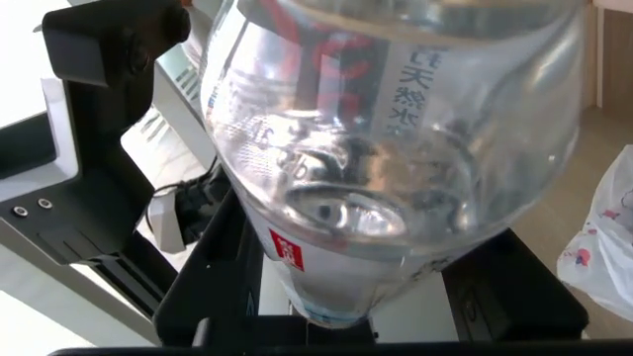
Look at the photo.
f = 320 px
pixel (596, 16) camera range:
0.631 metres
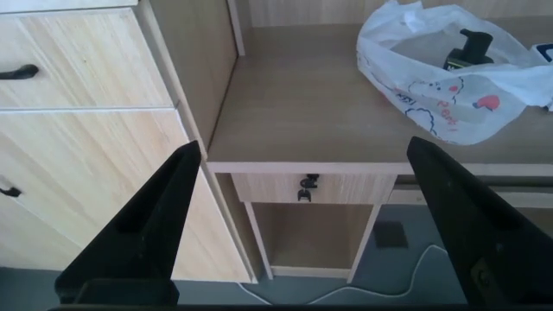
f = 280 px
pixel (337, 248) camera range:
0.913 metres
